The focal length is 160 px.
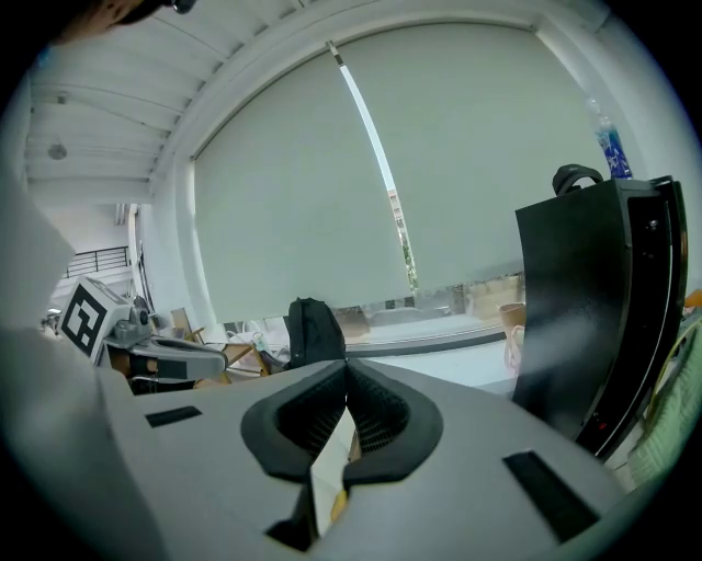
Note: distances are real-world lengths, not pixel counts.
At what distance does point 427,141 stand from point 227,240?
1.45 meters

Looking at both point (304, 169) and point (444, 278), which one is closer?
point (444, 278)

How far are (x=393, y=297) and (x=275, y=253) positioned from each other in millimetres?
750

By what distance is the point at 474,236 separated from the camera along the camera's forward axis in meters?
0.63

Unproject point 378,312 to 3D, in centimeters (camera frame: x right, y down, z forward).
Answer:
(21.7, 27.3, 123.9)

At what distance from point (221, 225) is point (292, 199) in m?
0.73

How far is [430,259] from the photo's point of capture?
71.4 centimetres

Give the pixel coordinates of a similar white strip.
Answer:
[326,470]

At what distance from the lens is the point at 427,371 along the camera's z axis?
71.9cm

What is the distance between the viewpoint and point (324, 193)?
32.79 inches

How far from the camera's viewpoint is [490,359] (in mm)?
622

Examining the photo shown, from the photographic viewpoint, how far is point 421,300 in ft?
3.74

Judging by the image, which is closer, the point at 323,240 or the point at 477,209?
the point at 477,209

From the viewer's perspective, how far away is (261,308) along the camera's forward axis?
108.7 centimetres

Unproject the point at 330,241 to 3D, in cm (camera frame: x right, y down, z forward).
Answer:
(-10.7, -19.3, 87.2)

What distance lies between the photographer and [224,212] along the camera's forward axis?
1069 mm

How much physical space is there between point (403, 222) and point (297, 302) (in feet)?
2.29
